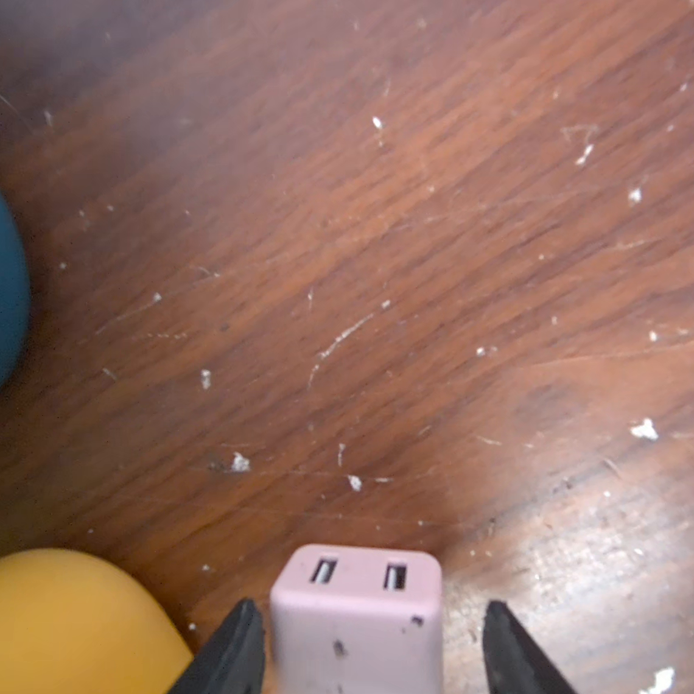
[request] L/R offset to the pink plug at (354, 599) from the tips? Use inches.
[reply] 0.1 inches to the left
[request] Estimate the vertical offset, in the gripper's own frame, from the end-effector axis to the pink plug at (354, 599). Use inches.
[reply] 0.6 inches up
